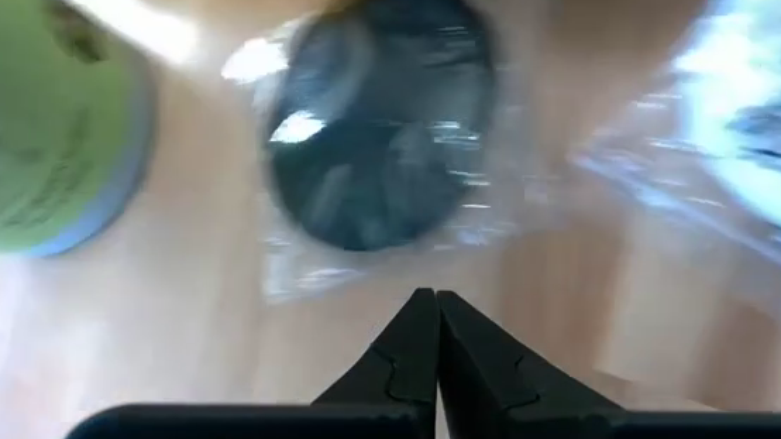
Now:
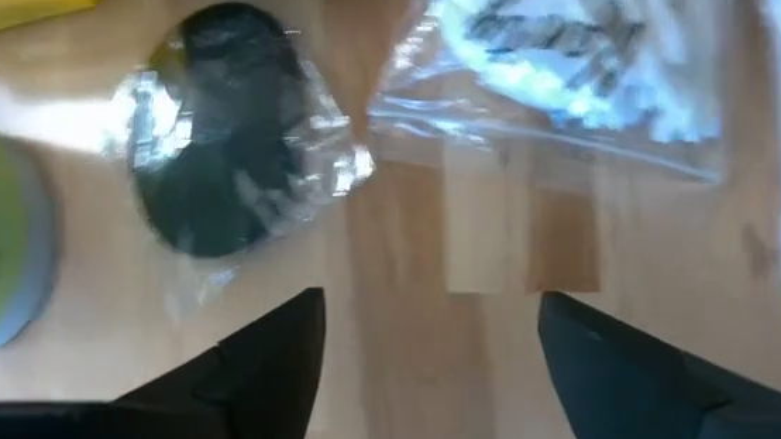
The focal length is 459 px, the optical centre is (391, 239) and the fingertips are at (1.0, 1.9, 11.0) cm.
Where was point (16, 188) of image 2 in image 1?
[123, 96]
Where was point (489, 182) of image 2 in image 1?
[676, 271]
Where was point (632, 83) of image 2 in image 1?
out of view
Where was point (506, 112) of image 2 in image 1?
[726, 210]
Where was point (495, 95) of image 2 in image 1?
[719, 190]
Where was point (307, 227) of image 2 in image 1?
[461, 250]
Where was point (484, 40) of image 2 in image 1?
[749, 136]
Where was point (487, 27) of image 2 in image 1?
[768, 125]
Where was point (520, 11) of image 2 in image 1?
out of view
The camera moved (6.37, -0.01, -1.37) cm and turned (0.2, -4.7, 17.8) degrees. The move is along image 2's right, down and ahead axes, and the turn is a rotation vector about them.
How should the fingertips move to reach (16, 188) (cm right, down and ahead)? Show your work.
In image 1: (123, 96)
Lens distortion: small
With the camera's turn undone = (123, 96) rotated by (-0.2, 4.7, -17.8) degrees = (142, 183)
Parallax in x = 142 − 16 = 126 px
Pixels from centre = 142 − 391 = -249 px
Depth = (focal length × move right − pixels from centre × move ahead) ÷ parallax = (459 × 6.37 − (-249) × (-1.37)) ÷ 126 = (2923.83 − 341.13) ÷ 126 = 2582.7 ÷ 126 = 20.5 cm
Right of the camera ≈ -17.1 cm
Down from the camera ≈ -2.3 cm
Offset = (right, down, depth) − fingertips = (-17.1, -2.3, 20.5) − (1.0, 1.9, 11.0) = (-18.1, -4.2, 9.5) cm
If I closed now, would that point be between the fingertips? no
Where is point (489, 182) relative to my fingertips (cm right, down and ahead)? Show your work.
In image 1: (676, 271)
Lens distortion: small
With the camera's turn undone = (676, 271) rotated by (-0.2, 4.7, -17.8) degrees = (727, 175)
Parallax in x = 727 − 489 = 238 px
Pixels from centre = 727 − 391 = 336 px
Depth = (focal length × move right − pixels from centre × move ahead) ÷ parallax = (459 × 6.37 − 336 × (-1.37)) ÷ 238 = (2923.83 − (-460.32)) ÷ 238 = 3384.15 ÷ 238 = 14.2 cm
Right of the camera = (x − centre x) × depth ÷ focal length = (489 − 391) × 14.2 ÷ 459 = 3.0 cm
Down from the camera = (y − centre y) × depth ÷ focal length = (182 − 239) × 14.2 ÷ 459 = -1.8 cm
Offset = (right, down, depth) − fingertips = (3.0, -1.8, 14.2) − (1.0, 1.9, 11.0) = (2.0, -3.7, 3.2) cm
If I closed now, would that point be between the fingertips? no
